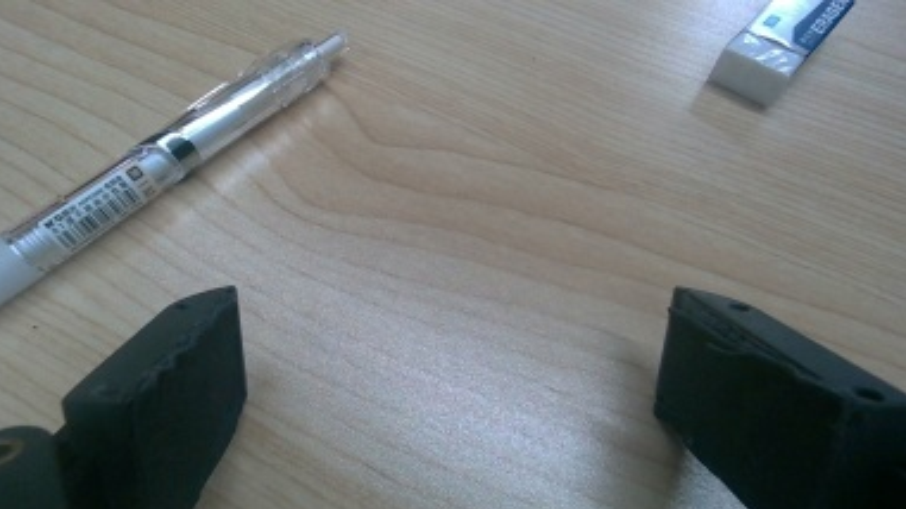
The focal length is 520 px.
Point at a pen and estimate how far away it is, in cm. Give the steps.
Position in the image: (13, 260)
Edges: (103, 172), (131, 213)
Apparent span = sqrt((131 - 103)^2 + (213 - 172)^2) = 50 px
Real span: about 1.1 cm
Depth = focal length * real span / apparent span = 520 * 1.1 / 50 = 11.4 cm
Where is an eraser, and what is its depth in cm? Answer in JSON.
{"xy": [764, 53], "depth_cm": 13.3}
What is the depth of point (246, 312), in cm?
11.1
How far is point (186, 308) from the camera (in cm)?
8.1
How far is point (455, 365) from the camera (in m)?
0.10
